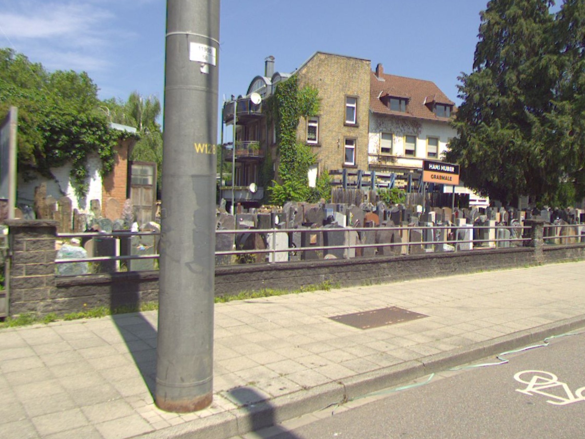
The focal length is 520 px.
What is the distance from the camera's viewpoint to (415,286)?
8549mm

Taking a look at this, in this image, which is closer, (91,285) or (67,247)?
(91,285)

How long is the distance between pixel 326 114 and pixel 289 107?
10.2 ft

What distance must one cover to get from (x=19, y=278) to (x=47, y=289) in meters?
0.30

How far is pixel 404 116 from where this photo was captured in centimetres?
4120

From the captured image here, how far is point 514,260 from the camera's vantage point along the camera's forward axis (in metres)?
11.4

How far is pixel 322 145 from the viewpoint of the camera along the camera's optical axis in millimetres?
38618

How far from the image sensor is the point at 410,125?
136 ft

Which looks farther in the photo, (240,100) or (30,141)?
(240,100)

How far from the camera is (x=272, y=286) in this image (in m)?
7.43

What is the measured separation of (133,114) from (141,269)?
3982cm

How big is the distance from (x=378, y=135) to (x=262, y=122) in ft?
31.2

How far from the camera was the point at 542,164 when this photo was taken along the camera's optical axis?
918 inches

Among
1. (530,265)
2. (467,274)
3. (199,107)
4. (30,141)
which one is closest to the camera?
(199,107)

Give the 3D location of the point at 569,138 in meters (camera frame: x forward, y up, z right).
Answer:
(22.40, 3.45, 12.28)

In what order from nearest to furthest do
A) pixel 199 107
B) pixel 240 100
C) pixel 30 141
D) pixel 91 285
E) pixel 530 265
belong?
pixel 199 107, pixel 91 285, pixel 530 265, pixel 30 141, pixel 240 100

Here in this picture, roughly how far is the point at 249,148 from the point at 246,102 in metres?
3.47

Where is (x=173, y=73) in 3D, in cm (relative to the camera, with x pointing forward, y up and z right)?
(357, 96, -81)

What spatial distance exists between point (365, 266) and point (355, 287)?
46cm

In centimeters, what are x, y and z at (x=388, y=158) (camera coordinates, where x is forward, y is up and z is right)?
(4082, 461, 763)

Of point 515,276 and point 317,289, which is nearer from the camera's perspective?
point 317,289

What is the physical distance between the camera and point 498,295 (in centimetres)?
799

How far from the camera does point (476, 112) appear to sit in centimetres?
3084
